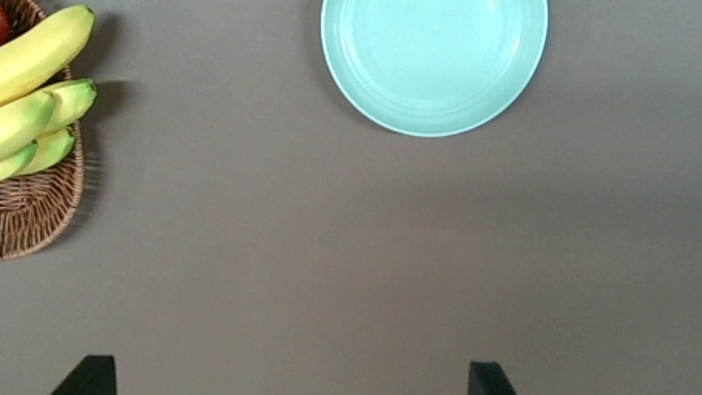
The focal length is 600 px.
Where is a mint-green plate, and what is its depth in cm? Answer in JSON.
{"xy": [437, 6], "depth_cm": 53.8}
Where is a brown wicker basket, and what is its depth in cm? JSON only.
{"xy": [8, 219], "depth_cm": 59.3}
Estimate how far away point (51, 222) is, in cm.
58.0
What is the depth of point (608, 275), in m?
0.607
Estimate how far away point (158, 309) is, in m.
0.627
